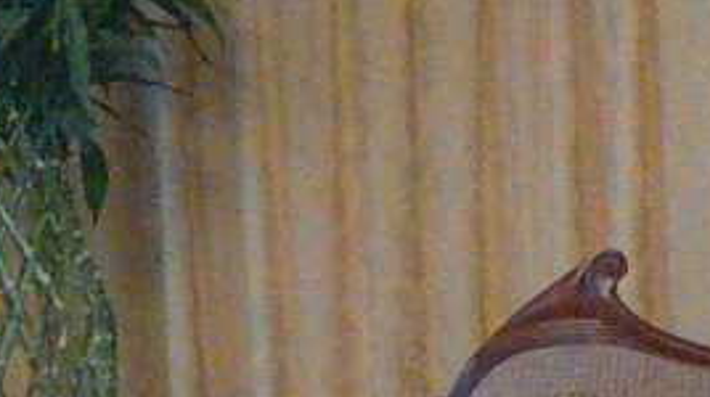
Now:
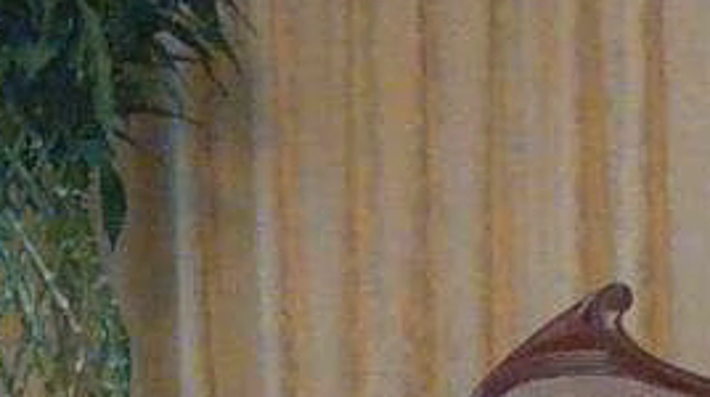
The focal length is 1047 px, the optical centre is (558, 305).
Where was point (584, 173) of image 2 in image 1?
[576, 139]
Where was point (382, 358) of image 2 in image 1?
[374, 330]
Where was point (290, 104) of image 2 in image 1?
[275, 72]
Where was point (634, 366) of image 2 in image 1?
[630, 335]
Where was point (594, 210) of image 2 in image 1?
[588, 176]
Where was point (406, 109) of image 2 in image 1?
[394, 76]
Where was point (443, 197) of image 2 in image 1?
[433, 165]
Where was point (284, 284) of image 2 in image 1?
[273, 256]
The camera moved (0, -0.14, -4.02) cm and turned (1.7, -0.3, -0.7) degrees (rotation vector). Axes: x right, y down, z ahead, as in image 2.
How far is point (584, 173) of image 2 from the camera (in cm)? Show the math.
Same point in image 1: (576, 139)
Lens distortion: small
Without the rotation = (576, 139) rotated by (-1.7, 0.3, 0.7) degrees = (583, 171)
Disparity in y = 171 - 173 = -2 px, too small to triangulate
Depth: about 238.9 cm
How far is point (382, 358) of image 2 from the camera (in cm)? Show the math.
Same point in image 1: (374, 330)
Lens distortion: small
Without the rotation = (374, 330) rotated by (-1.7, 0.3, 0.7) degrees = (379, 359)
Disparity in x = 379 - 382 = -3 px, too small to triangulate
Depth: about 250.4 cm
